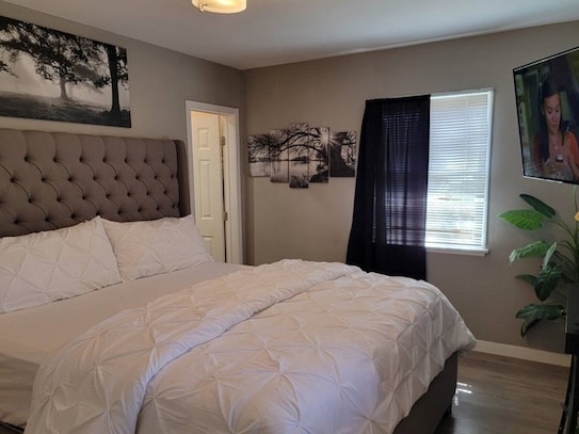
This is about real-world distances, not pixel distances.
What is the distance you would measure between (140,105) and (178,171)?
581 millimetres

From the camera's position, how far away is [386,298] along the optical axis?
219 centimetres

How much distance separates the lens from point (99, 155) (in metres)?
2.97

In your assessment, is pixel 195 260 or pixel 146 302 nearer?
pixel 146 302

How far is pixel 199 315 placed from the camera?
181cm

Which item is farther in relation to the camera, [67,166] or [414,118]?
[414,118]

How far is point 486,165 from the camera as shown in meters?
3.38

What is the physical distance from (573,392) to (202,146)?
3.69m

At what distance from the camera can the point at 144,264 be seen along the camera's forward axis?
2810mm

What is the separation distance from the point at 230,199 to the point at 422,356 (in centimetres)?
277

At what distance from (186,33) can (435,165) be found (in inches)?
84.9

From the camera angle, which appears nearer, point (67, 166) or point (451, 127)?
point (67, 166)

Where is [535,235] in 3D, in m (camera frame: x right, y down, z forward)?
(1.80, 0.13, 3.25)

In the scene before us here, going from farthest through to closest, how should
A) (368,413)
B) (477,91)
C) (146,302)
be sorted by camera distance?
(477,91), (146,302), (368,413)

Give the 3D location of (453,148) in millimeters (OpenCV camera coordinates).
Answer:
(1294, -537, 3510)

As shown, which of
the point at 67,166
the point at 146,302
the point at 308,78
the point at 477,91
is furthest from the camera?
the point at 308,78

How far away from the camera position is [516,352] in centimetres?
338

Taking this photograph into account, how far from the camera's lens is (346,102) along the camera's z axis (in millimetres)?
3872

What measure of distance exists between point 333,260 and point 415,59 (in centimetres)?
183

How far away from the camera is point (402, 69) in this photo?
362 centimetres

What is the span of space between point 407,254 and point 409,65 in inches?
60.2

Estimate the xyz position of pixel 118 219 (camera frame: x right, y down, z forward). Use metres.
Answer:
(-1.21, 0.02, 3.11)

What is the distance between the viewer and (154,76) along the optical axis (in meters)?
3.41
